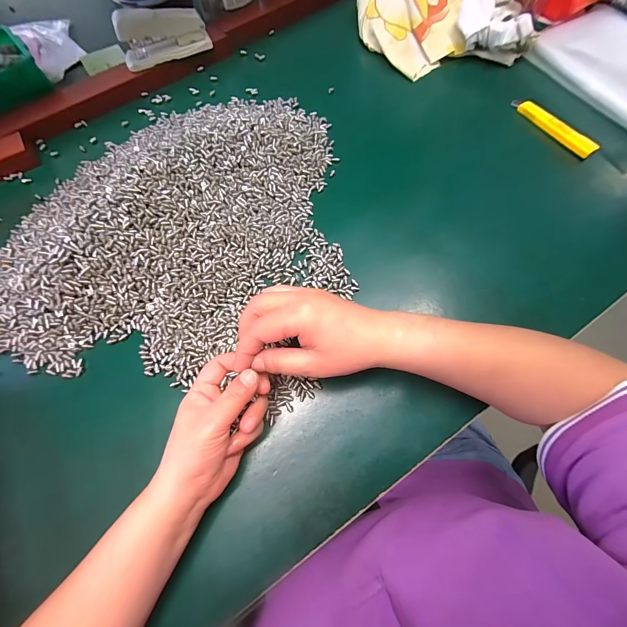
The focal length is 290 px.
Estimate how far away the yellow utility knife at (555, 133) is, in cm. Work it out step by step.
Opposite edges: (513, 101), (592, 154)
Actual size across the line of sight: about 12.6 cm
Apparent size = sqrt((592 - 513)^2 + (154 - 101)^2) = 95 px
Depth = focal length * actual size / apparent size = 290 * 12.6 / 95 = 38.5 cm
